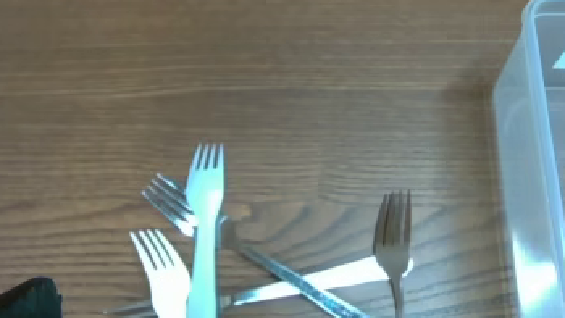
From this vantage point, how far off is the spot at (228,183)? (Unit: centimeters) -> around 37.3 cm
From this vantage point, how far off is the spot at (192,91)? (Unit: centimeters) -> around 40.0 cm
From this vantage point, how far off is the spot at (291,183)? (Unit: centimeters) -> around 37.1 cm
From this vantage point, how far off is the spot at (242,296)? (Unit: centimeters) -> around 34.5 cm
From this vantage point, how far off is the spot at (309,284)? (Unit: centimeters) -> around 34.5 cm
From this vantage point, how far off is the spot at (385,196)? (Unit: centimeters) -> around 36.4 cm
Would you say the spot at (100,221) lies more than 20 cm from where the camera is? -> yes
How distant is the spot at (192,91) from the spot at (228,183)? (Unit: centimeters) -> around 7.9 cm
